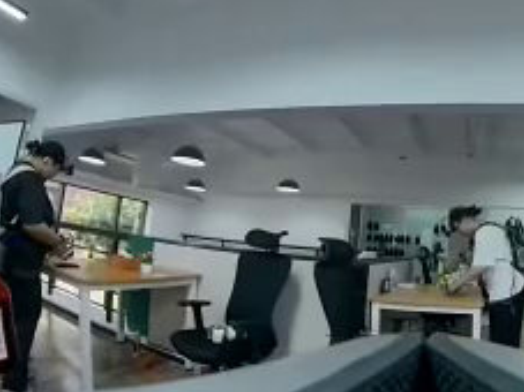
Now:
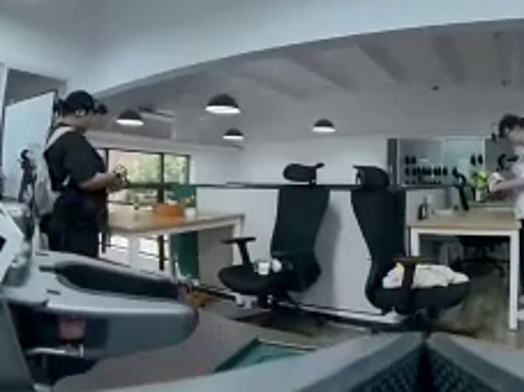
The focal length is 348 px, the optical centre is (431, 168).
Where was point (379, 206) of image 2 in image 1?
[342, 280]
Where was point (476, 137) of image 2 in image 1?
[439, 208]
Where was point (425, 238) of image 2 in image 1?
[387, 314]
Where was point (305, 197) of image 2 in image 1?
[266, 265]
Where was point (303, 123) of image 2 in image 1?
[268, 181]
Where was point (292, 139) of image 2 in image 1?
[255, 196]
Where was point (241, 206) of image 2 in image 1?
[198, 266]
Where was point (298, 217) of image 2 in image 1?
[257, 286]
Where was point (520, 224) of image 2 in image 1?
[482, 303]
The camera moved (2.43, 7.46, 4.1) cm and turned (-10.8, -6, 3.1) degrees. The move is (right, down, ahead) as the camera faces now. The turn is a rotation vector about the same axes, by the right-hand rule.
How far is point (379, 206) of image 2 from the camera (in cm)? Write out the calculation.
In image 1: (342, 280)
Lens distortion: small
Without the rotation = (342, 280) rotated by (10.8, 6, -3.1) degrees = (387, 213)
Disparity in x = 387 − 379 = 8 px, too small to triangulate
Depth by eye ≈ 208.7 cm
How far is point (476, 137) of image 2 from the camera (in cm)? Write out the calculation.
In image 1: (439, 208)
Lens distortion: small
Without the rotation = (439, 208) rotated by (10.8, 6, -3.1) degrees = (476, 141)
Disparity in y = 141 − 137 = 4 px, too small to triangulate
Depth by eye ≈ 577.6 cm
